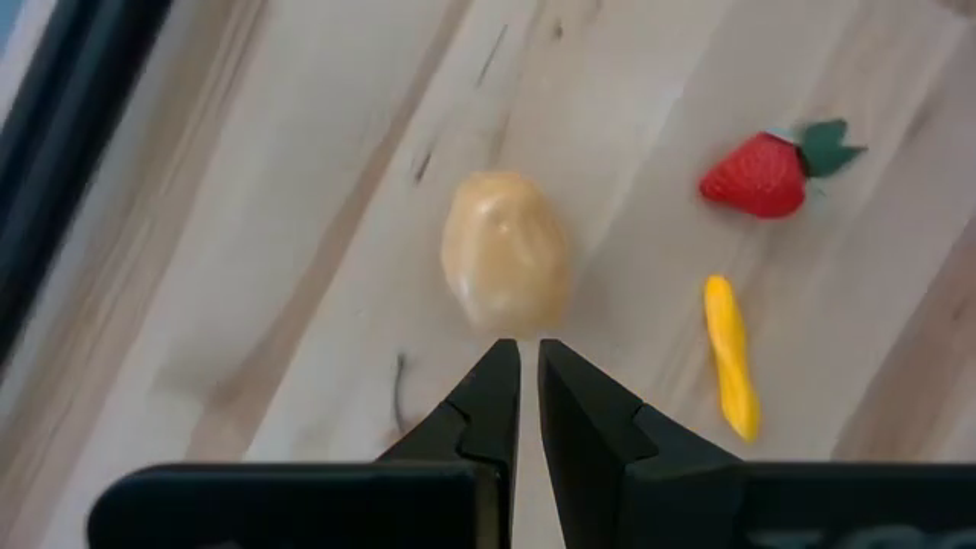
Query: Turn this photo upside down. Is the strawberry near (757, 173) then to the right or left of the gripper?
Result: left
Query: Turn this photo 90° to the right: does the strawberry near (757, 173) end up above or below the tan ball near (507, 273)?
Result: below
